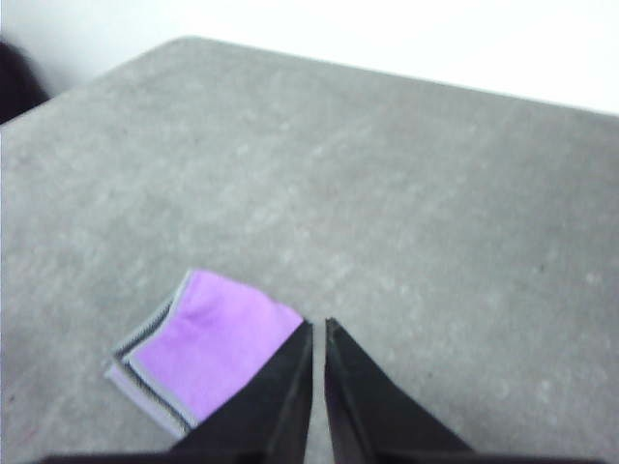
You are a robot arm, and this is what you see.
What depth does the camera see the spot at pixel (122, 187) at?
About 21.8 inches
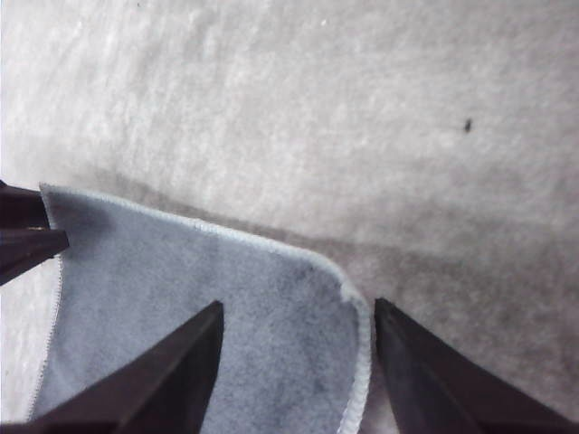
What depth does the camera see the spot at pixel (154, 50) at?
About 10.5 inches
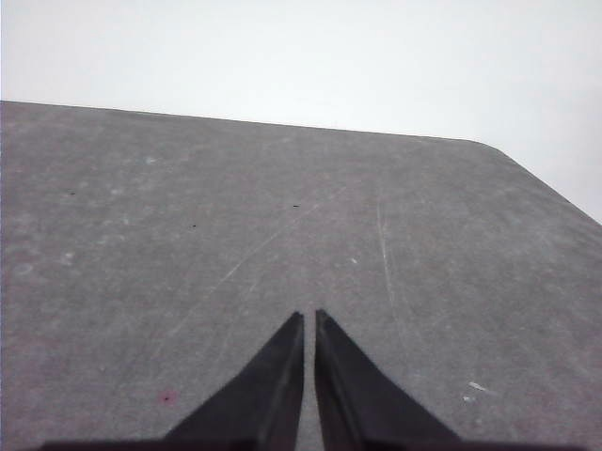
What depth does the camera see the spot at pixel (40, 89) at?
About 25.4 inches
